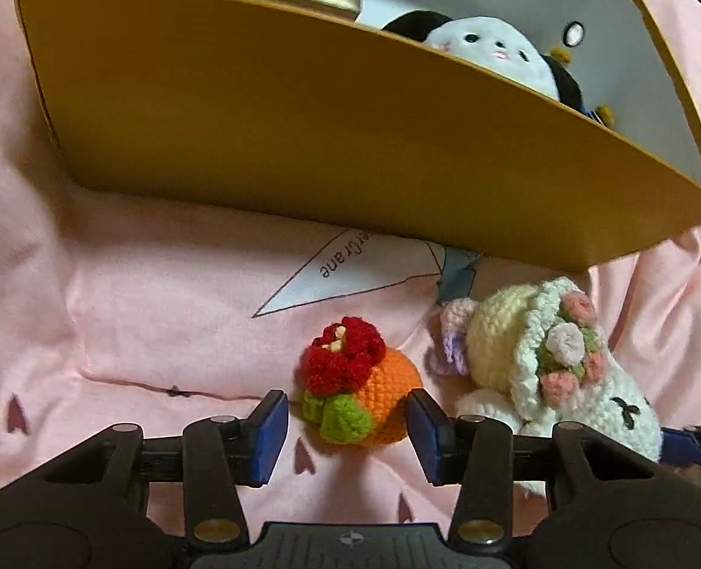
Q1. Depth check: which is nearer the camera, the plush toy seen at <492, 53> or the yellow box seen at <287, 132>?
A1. yellow box

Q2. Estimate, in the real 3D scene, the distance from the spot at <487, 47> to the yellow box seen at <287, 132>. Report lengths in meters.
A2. 0.121

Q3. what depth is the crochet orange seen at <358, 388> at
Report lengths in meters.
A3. 0.154

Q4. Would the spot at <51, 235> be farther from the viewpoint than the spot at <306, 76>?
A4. yes

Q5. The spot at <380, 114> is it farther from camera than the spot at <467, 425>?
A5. yes

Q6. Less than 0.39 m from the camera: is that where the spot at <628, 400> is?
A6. yes

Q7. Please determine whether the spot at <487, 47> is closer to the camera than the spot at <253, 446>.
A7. no

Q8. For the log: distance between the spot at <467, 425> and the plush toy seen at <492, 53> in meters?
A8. 0.175

